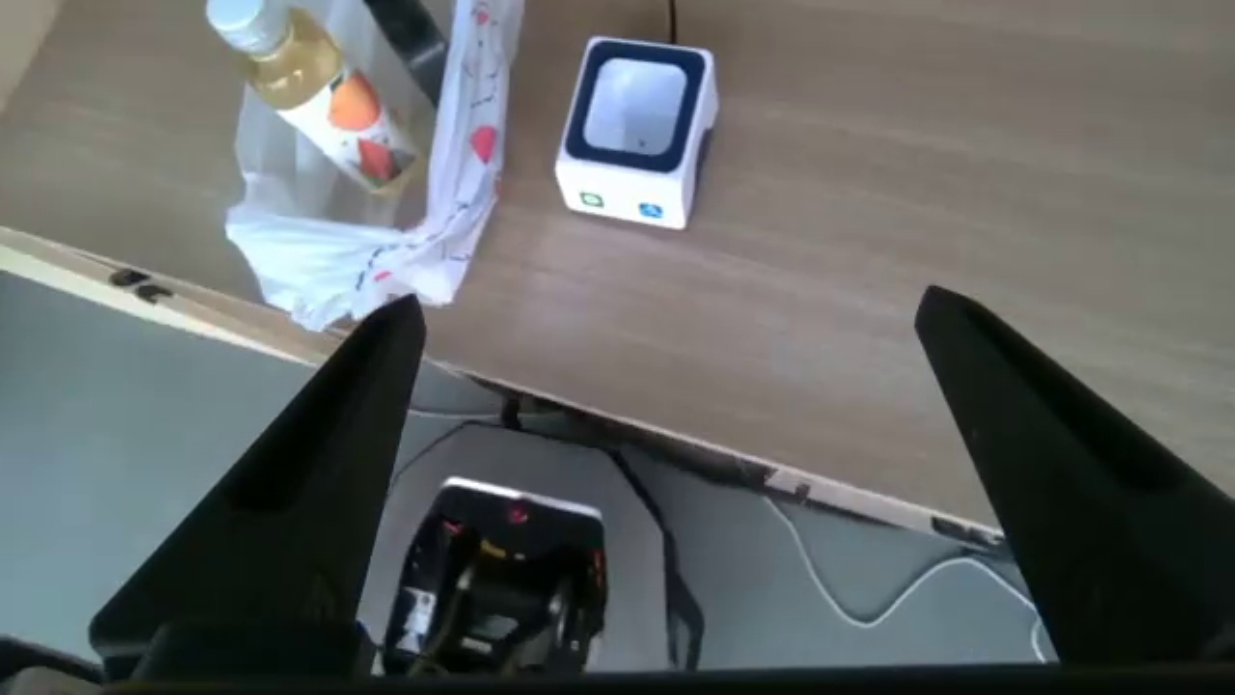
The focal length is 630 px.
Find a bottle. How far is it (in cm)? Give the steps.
Pixel: (319, 93)
Endpoints: (283, 116), (346, 60)
Size in the image = √((346 - 283)² + (116 - 60)²) = 84 px
Physical size ≈ 5.7 cm
Distance from the camera = focal length · physical size / size in the image = 630 · 5.7 / 84 = 42.8 cm
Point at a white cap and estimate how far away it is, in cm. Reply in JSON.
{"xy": [255, 37], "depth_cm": 38.2}
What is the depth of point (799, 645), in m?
1.00
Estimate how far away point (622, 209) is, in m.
0.45
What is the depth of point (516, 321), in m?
0.46
